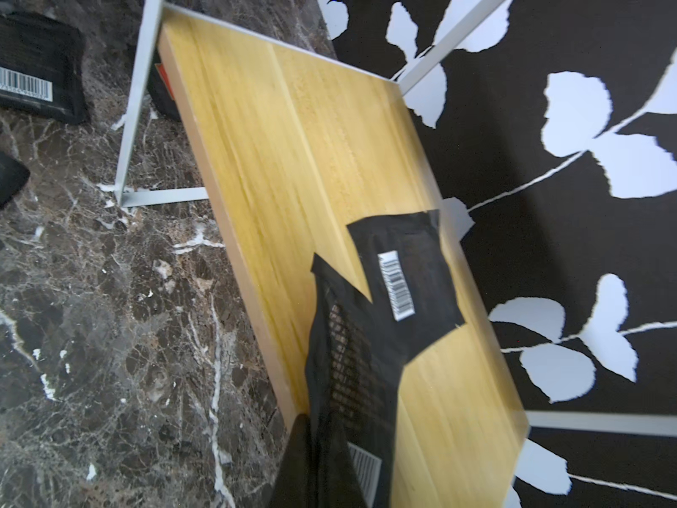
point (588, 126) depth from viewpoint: 35.8 cm
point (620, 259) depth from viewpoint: 35.8 cm
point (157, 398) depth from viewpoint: 20.4 cm
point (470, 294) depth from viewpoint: 23.6 cm
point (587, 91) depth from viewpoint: 35.4 cm
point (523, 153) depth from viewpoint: 40.1 cm
